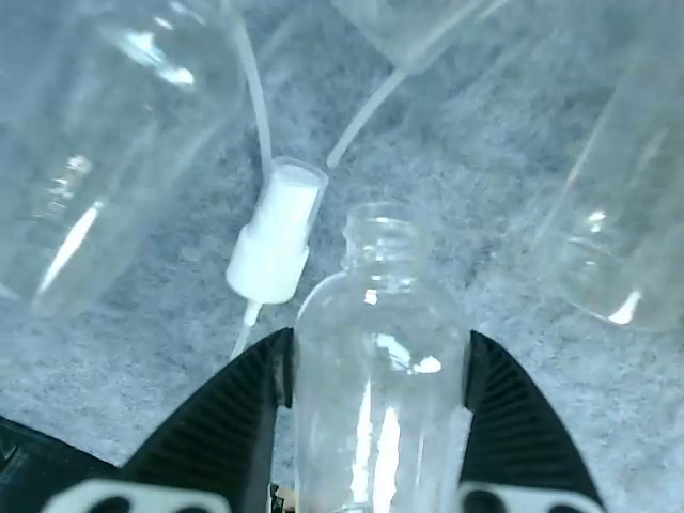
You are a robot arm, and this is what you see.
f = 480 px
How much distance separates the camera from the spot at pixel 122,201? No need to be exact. 0.15 m
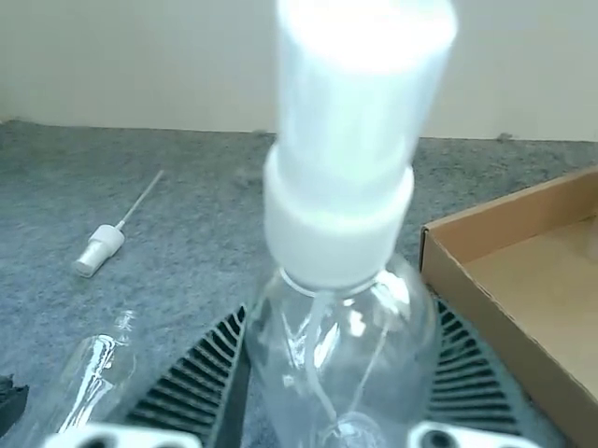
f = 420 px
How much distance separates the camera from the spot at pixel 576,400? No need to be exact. 0.17 m
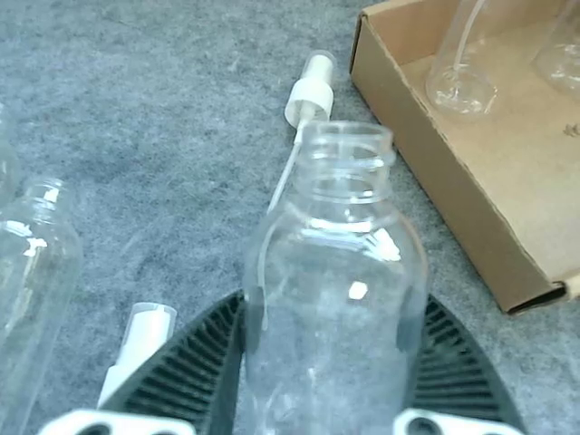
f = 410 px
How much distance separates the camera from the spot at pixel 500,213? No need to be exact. 0.15 m
